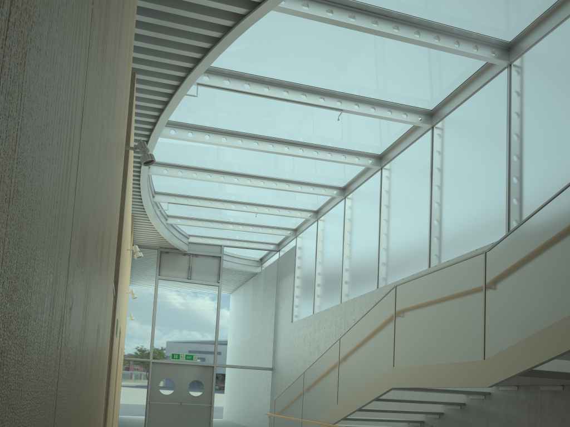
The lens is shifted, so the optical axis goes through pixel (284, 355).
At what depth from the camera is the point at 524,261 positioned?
12.8 feet

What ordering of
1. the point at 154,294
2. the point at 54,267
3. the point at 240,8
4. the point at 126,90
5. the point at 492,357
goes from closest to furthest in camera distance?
1. the point at 54,267
2. the point at 126,90
3. the point at 492,357
4. the point at 240,8
5. the point at 154,294

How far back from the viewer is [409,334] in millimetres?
5409

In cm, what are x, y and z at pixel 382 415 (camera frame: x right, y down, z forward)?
(182, 113, 881)

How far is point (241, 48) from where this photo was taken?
6.36m

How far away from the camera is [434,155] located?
7929mm

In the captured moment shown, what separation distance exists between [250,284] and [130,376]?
15.9 feet

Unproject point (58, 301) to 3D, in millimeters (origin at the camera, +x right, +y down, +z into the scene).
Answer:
(-414, -97, 863)

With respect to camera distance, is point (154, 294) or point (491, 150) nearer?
point (491, 150)

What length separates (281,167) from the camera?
33.1 ft

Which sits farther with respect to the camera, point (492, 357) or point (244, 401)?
point (244, 401)

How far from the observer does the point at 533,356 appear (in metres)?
3.71

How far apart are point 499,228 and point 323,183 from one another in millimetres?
5501

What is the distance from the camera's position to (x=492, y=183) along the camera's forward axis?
6568 millimetres

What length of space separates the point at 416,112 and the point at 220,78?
10.9 ft

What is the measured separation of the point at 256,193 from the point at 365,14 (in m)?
6.06

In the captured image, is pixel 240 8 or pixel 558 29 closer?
pixel 240 8

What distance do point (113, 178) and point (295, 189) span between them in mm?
9194

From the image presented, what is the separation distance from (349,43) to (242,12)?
1841mm

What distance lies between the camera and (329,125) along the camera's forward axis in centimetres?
841

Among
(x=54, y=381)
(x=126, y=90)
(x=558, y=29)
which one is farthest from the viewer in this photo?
(x=558, y=29)

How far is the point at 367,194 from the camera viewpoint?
10162 millimetres

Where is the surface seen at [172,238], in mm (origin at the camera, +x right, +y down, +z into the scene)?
(-3303, -3406, 13858)
